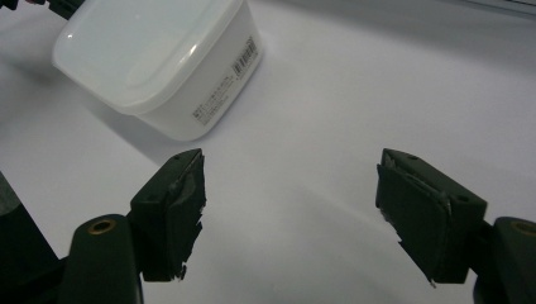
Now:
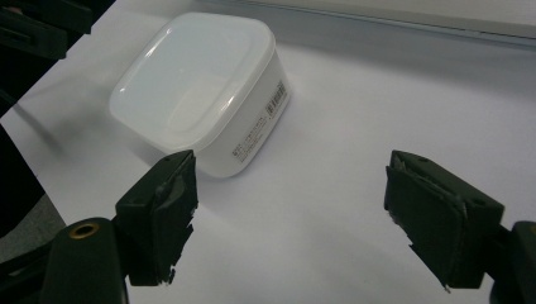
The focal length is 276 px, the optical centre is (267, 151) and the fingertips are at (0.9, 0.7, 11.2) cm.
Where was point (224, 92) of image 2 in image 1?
[183, 43]
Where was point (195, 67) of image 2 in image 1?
[151, 14]
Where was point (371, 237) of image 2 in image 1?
[349, 209]
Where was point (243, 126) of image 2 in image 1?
[205, 84]
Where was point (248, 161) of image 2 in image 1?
[212, 125]
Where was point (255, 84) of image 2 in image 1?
[220, 37]
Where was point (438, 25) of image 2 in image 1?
out of view
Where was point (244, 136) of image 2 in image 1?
[207, 96]
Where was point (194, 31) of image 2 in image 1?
out of view
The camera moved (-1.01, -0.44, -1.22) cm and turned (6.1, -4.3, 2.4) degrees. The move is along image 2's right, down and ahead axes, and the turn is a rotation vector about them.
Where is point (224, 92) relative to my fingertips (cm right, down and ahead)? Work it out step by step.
Match in image 1: (183, 43)
Lens distortion: small
With the camera's turn undone = (183, 43) rotated by (-6.1, 4.3, -2.4) degrees = (204, 80)
Shift in x = 204 − 224 = -20 px
Pixels from centre = 204 − 267 = -63 px
Depth = (focal length × move right − pixels from centre × move ahead) / shift = (276 × (-1.01) − (-63) × (-1.22)) / (-20) = (-278.76 − 76.86) / (-20) = -355.62 / (-20) = 17.8 cm
Right of the camera = (x − centre x) × depth / focal length = (224 − 267) × 17.8 / 276 = -2.8 cm
Down from the camera = (y − centre y) × depth / focal length = (92 − 151) × 17.8 / 276 = -3.8 cm
From the fingertips = (right, down, depth) − fingertips = (-2.8, -3.8, 17.8) − (0.9, 0.7, 11.2) = (-3.7, -4.5, 6.6) cm
If I closed now, would that point be between the fingertips? no
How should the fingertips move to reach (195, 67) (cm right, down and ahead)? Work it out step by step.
Match in image 1: (151, 14)
Lens distortion: small
With the camera's turn undone = (151, 14) rotated by (-6.1, 4.3, -2.4) degrees = (175, 56)
Shift in x = 175 − 195 = -20 px
Pixels from centre = 175 − 267 = -92 px
Depth = (focal length × move right − pixels from centre × move ahead) / shift = (276 × (-1.01) − (-92) × (-1.22)) / (-20) = (-278.76 − 112.24) / (-20) = -391 / (-20) = 19.6 cm
Right of the camera = (x − centre x) × depth / focal length = (195 − 267) × 19.6 / 276 = -5.1 cm
Down from the camera = (y − centre y) × depth / focal length = (67 − 151) × 19.6 / 276 = -6.0 cm
From the fingertips = (right, down, depth) − fingertips = (-5.1, -6.0, 19.6) − (0.9, 0.7, 11.2) = (-6.0, -6.7, 8.4) cm
If I closed now, would that point be between the fingertips? no
